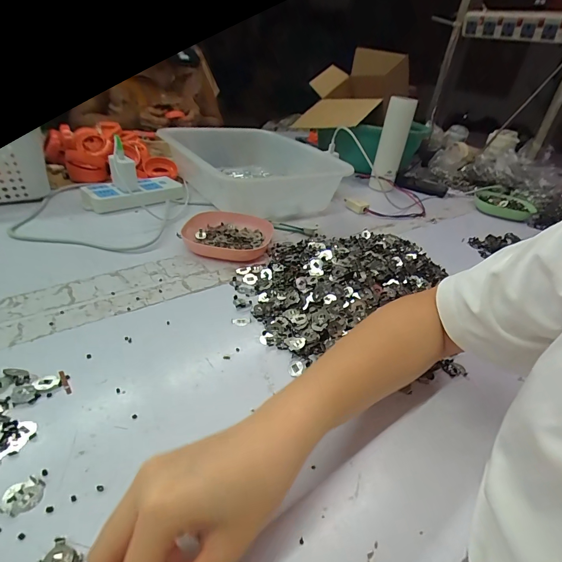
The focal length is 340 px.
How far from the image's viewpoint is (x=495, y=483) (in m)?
0.203

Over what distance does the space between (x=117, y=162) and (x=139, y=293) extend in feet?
1.052

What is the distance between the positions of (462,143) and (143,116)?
3.712 ft

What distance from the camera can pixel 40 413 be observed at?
0.280 meters

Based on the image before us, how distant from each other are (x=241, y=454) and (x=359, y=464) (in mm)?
132

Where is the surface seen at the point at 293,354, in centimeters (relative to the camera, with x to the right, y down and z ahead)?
(1.3, 7.9, 36.2)

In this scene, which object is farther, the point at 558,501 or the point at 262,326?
the point at 262,326

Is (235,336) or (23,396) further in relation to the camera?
(235,336)

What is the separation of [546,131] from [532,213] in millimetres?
368

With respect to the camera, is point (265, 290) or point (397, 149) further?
point (397, 149)

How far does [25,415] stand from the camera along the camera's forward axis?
27.7 centimetres

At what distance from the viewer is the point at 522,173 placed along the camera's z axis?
993 millimetres

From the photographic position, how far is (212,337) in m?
0.372

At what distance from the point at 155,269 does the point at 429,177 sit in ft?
3.158

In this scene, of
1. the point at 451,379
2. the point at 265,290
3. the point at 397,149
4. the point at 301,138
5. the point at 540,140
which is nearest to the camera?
the point at 451,379

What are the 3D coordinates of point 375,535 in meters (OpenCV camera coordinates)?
(0.064, 0.174, 0.225)

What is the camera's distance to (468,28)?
3.624 ft

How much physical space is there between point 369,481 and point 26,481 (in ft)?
0.800

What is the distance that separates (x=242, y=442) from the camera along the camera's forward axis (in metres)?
0.187

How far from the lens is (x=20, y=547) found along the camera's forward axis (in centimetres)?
20.4

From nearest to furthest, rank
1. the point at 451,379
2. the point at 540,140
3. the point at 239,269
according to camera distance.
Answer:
the point at 451,379 → the point at 239,269 → the point at 540,140

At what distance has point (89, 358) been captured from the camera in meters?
0.333

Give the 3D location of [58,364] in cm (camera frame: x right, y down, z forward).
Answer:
(-20.6, 7.7, 32.2)
